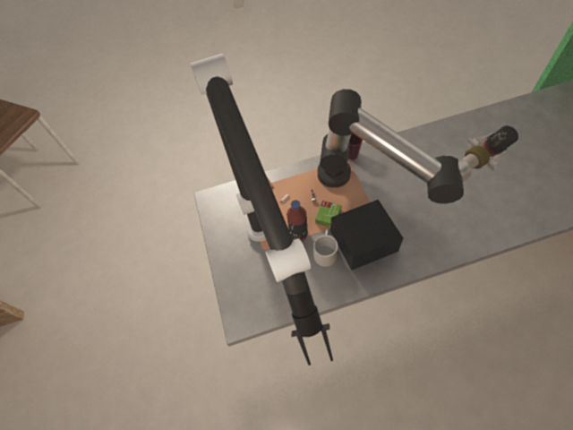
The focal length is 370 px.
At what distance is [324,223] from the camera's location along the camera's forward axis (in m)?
1.30

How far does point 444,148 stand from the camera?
1.46 metres

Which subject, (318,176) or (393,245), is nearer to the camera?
(393,245)

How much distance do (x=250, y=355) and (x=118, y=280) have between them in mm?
864

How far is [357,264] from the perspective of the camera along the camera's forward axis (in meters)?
1.20

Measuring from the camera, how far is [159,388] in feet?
5.78

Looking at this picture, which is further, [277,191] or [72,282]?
[72,282]

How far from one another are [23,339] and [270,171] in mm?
1613

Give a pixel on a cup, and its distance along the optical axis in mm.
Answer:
(354,149), 1404 mm

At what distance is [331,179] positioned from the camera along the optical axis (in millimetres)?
1378

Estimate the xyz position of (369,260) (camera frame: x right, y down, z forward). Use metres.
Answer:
(0.267, 0.146, 1.204)

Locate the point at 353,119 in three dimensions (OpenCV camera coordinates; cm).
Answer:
(19.9, -28.4, 111.2)

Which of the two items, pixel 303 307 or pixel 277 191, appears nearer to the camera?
pixel 303 307

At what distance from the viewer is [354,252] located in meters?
1.15

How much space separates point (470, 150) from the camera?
1.13 meters

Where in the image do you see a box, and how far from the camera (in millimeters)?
(327,212), 1309 millimeters

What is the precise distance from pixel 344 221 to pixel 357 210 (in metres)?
0.06

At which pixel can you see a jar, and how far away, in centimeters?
[500,140], 112.8 centimeters

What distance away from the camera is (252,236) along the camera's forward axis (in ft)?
4.20

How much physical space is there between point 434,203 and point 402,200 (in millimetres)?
111
